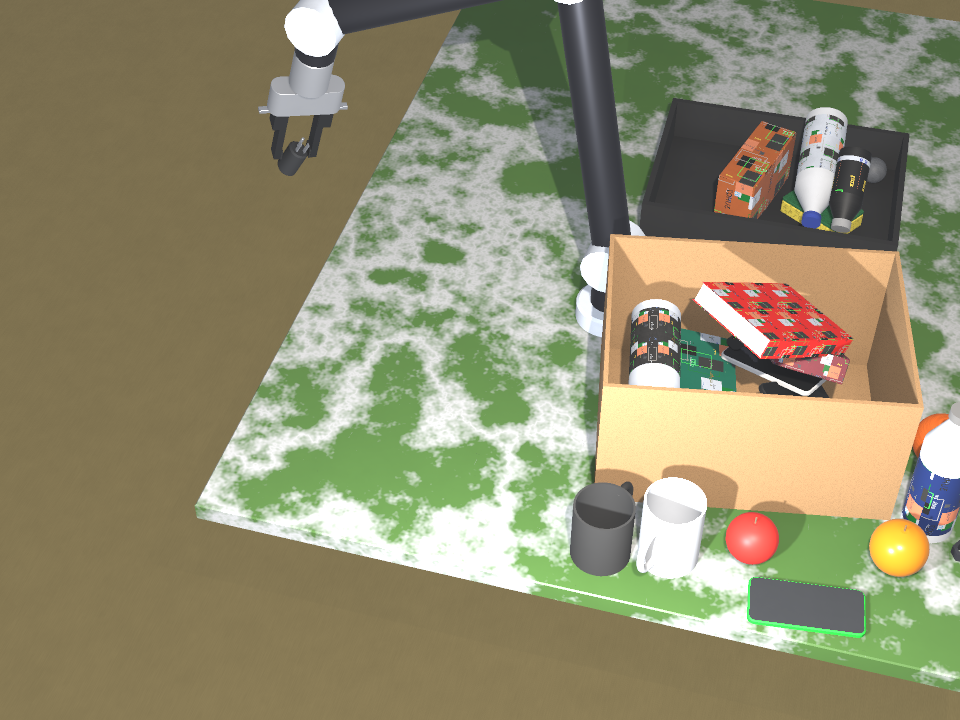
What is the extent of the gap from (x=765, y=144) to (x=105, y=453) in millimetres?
1386

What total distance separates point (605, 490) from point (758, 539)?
8.09 inches

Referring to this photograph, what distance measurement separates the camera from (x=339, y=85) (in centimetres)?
223.4

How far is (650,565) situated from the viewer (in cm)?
196.4

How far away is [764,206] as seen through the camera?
2.508 meters

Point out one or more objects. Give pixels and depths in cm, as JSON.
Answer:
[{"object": "bottle", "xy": [655, 344], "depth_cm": 207.7}, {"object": "book", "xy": [772, 320], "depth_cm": 197.9}]

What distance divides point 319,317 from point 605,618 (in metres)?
0.779

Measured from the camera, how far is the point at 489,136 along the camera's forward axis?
105.02 inches

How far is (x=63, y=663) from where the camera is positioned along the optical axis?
2612 mm

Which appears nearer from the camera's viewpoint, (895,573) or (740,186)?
(895,573)

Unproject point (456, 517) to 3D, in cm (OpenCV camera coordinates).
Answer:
(-3.2, 21.3, 205.7)

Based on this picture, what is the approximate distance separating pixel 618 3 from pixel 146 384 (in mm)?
1210

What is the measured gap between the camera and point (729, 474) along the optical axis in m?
2.021

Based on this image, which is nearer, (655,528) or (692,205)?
(655,528)

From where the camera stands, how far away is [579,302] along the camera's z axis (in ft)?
7.582

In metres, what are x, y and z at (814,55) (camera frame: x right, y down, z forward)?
(0.626, -0.569, 2.850)

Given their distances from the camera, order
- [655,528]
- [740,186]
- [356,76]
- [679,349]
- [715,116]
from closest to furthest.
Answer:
1. [655,528]
2. [679,349]
3. [740,186]
4. [715,116]
5. [356,76]

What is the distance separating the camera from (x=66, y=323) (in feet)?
10.545
